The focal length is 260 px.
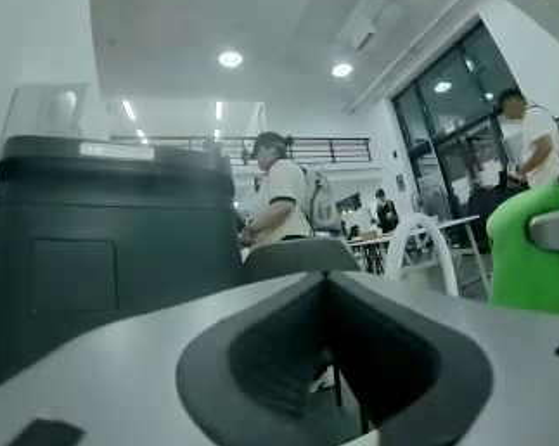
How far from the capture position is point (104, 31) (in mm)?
3617

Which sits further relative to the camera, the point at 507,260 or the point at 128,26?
the point at 128,26

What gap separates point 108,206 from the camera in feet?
1.484

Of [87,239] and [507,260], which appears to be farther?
[87,239]

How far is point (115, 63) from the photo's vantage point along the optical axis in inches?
172.61

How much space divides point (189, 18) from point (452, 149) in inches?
235.77

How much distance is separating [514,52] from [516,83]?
0.561 meters

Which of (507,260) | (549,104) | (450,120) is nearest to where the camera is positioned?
(507,260)

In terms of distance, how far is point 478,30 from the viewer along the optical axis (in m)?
3.213

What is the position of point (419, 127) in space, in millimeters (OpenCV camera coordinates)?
(3339, -2185, 5326)

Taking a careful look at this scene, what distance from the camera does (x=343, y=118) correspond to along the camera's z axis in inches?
258.24

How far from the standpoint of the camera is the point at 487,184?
164.79 inches

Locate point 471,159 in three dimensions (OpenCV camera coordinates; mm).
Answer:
(3931, -1116, 4367)

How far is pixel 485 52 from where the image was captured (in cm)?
329.7

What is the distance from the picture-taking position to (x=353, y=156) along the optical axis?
6.451m

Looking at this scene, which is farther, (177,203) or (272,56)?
(272,56)

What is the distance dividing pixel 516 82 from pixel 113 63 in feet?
25.389

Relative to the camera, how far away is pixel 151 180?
1.614 ft

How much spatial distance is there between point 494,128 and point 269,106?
513.8cm

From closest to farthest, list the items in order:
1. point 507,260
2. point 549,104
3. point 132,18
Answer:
1. point 507,260
2. point 549,104
3. point 132,18

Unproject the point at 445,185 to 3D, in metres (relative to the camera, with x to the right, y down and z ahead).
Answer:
(3.640, -0.669, 5.016)

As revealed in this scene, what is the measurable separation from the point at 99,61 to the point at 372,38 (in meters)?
5.797

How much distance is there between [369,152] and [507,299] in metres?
7.087
